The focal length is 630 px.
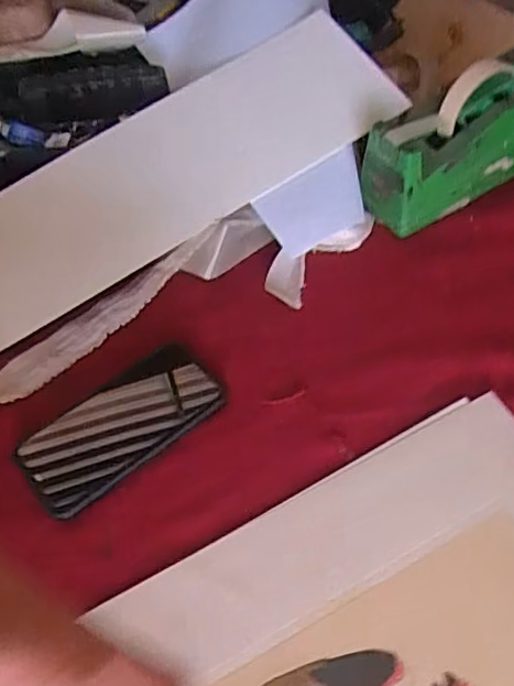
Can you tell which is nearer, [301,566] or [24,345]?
[301,566]

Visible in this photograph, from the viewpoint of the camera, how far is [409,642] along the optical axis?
39.9cm

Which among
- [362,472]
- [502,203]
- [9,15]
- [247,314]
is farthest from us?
[9,15]

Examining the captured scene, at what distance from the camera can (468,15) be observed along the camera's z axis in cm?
78.9

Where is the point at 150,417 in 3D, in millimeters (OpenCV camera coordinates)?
(-88, 62, 516)

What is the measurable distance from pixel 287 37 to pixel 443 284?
313mm

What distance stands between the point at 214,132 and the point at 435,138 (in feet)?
0.784

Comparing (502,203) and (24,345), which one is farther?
(502,203)

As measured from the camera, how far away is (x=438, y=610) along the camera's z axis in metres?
0.408

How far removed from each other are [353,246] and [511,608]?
34.2 centimetres

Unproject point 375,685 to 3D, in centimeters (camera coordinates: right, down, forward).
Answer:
(7.4, 21.3, 38.7)

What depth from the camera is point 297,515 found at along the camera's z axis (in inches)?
17.91

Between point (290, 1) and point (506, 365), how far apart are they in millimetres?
585

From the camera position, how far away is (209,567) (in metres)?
0.435

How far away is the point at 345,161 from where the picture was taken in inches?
24.19

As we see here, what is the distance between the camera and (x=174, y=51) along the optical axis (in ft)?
2.653

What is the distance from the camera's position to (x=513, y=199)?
62.7 cm

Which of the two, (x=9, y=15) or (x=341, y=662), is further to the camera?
(x=9, y=15)

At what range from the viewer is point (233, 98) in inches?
26.52

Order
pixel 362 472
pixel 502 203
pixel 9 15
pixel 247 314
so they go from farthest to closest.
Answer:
1. pixel 9 15
2. pixel 502 203
3. pixel 247 314
4. pixel 362 472

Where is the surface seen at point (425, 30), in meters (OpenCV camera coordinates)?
(0.210, -0.389, 0.776)

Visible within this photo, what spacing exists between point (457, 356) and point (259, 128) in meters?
0.353

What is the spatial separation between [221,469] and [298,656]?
0.144 meters
